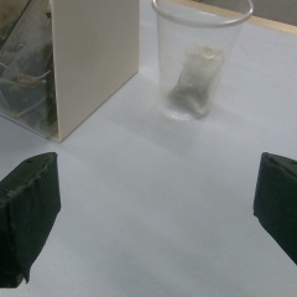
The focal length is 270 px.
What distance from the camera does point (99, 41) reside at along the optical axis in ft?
0.696

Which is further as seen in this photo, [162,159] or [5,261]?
[162,159]

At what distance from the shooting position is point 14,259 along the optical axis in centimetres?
6.4

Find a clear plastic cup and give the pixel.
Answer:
(199,58)

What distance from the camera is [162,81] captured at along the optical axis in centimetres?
22.8

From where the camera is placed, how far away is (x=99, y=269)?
6.43 inches

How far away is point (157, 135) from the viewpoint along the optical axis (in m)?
0.234

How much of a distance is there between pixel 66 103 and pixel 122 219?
100 millimetres

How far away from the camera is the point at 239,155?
224 millimetres

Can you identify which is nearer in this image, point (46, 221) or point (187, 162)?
point (46, 221)

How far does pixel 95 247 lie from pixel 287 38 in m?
0.343

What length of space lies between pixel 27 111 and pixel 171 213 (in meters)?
0.128

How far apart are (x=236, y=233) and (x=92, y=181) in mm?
108

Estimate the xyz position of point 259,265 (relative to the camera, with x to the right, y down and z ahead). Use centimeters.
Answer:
(6.8, 7.2, 17.0)

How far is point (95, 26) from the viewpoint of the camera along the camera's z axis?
0.201 m

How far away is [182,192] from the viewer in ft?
0.656

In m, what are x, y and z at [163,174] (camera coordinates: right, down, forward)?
(0.012, 0.020, 0.209)

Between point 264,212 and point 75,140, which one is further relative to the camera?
point 75,140
